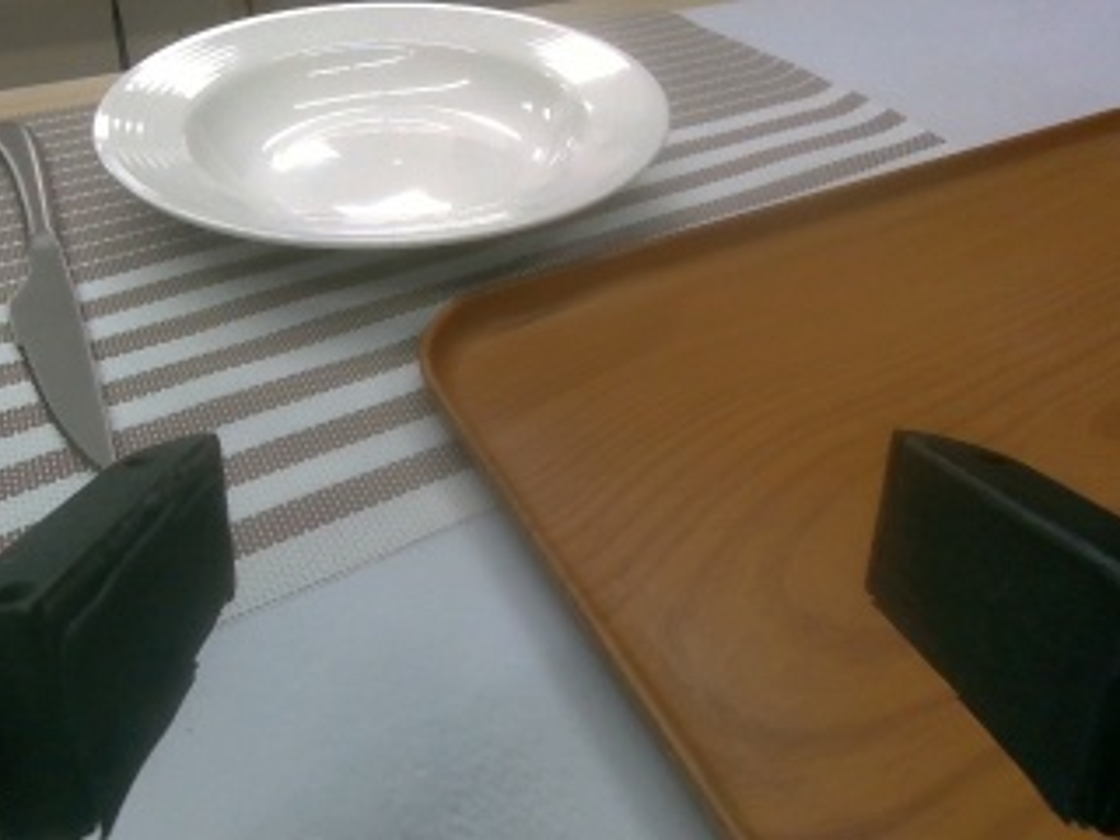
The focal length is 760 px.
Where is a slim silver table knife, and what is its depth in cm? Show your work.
Pixel: (50, 337)
Opposite edges: (13, 305), (71, 290)
Size in pixels = √((71 - 13)² + (305 - 290)²) = 60 px
Real size ≈ 1.8 cm
Depth = focal length × real size / size in pixels = 760 × 1.8 / 60 = 22.8 cm
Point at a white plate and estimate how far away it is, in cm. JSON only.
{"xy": [344, 127], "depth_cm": 32.8}
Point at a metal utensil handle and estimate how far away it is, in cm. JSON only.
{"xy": [8, 138], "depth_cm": 32.4}
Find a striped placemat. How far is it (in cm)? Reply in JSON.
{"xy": [257, 337], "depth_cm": 23.8}
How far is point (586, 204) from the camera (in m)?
0.232
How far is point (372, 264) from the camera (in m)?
0.265
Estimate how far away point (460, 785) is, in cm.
14.8
